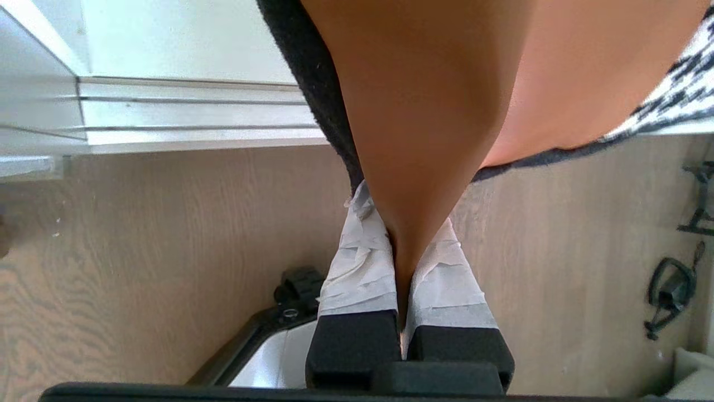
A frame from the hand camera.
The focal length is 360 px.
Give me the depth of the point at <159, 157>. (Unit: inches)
24.7 in.

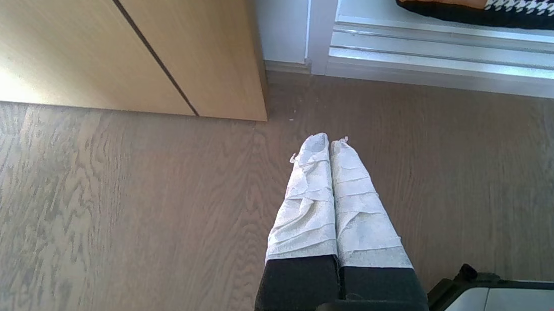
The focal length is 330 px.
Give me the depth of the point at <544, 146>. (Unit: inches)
28.7 in.

